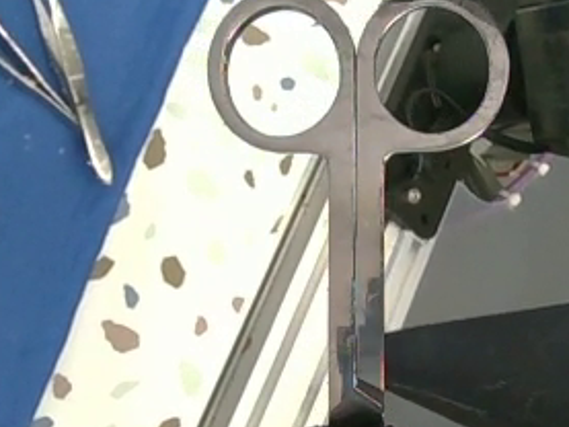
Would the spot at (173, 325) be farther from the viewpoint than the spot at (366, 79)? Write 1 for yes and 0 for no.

1

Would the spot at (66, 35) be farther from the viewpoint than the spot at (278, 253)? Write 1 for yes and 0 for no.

0

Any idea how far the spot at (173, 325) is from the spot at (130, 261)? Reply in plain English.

From the spot at (173, 325) to the spot at (130, 261) it is 3.8 cm.

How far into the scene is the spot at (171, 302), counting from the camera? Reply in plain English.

The spot at (171, 302) has a depth from the camera of 39.3 cm.

